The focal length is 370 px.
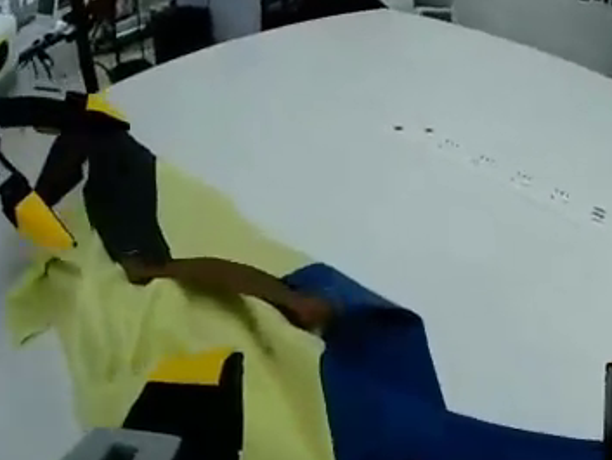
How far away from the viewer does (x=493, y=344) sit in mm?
193

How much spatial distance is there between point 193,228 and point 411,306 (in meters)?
0.17

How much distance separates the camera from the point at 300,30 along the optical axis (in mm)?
720

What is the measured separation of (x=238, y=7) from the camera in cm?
190.3

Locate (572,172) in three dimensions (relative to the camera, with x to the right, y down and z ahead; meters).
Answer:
(0.278, -0.058, 0.307)

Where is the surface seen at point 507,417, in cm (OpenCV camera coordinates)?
(10.1, 10.7, 15.9)

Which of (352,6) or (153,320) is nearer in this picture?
(153,320)

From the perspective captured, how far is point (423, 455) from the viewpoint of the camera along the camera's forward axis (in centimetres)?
14.5

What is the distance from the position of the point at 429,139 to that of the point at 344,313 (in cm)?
24.3

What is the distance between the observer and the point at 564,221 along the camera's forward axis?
0.26 m

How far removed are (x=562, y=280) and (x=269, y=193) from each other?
0.805 feet

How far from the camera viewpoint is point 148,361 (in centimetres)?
19.2

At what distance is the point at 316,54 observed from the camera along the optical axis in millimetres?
580

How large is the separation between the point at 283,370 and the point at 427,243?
0.460 feet

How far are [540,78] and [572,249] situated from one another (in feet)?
1.46

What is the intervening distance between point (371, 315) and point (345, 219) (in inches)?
3.96

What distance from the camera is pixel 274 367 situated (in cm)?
19.3

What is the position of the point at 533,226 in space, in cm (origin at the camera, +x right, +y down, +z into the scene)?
(18.5, 0.0, 25.9)

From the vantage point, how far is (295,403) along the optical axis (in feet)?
0.58

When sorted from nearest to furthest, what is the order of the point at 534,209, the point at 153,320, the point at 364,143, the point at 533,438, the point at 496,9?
1. the point at 533,438
2. the point at 153,320
3. the point at 534,209
4. the point at 364,143
5. the point at 496,9

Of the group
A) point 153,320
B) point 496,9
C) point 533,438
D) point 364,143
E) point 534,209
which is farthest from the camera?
point 496,9

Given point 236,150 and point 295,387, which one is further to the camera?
point 236,150
